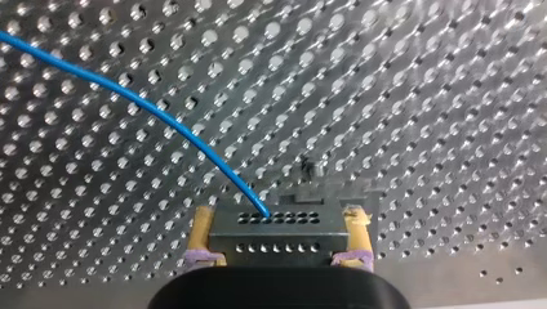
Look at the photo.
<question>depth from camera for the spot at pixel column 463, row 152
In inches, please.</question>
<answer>About 11.7 inches</answer>
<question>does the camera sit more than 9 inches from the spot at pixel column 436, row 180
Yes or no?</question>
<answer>Yes</answer>
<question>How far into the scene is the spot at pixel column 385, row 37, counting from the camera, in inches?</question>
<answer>About 10.1 inches</answer>
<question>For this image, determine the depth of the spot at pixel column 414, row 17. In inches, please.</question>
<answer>About 9.9 inches</answer>
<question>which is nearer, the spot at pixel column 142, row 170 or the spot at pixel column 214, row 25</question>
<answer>The spot at pixel column 214, row 25</answer>
